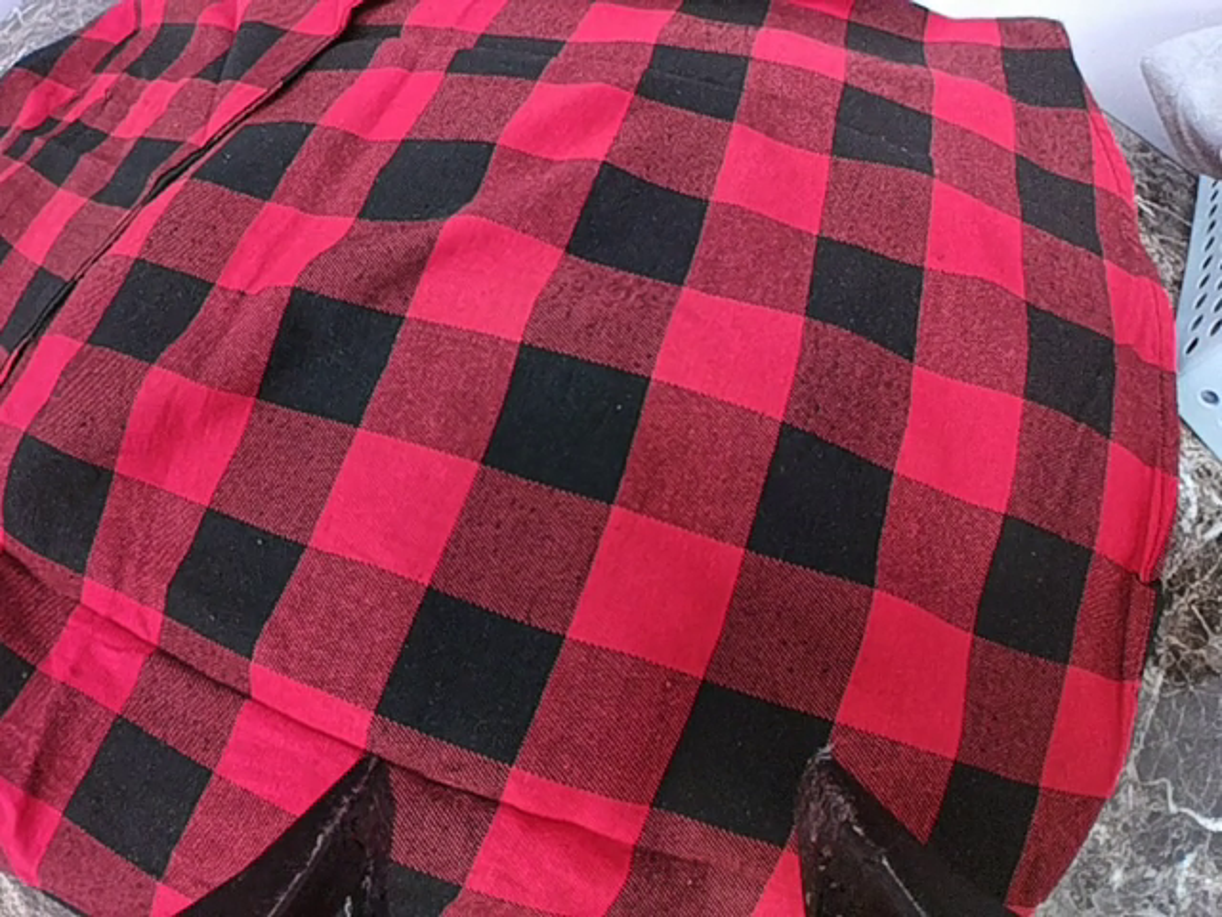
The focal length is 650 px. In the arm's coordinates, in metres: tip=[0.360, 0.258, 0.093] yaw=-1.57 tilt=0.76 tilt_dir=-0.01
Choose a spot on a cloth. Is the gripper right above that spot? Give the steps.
Cloth: pixel (583, 409)
Going straight down, the gripper lands at: (594, 743)
Error right in the picture ≈ -0.003 m
Error up in the picture ≈ 0.094 m
Picture right, in the arm's axes = (cos(yaw), sin(yaw)) = (cos(-1.57), sin(-1.57)) = (0.001, -1.000)
Picture up, in the arm's axes = (-sin(yaw), cos(yaw)) = (1.000, 0.001)
Move = error right × picture right + error up × picture up = -0.003 × (0.001, -1.000) + 0.094 × (1.000, 0.001) = (0.094, 0.003) m
Target = tip + move = (0.360, 0.258) + (0.094, 0.003) = (0.454, 0.261) m
Length of the move = √(0.094² + 0.003²) = 0.094 m
Lined up (within 0.02 m)? 0.094 ≥ 0.02, so no
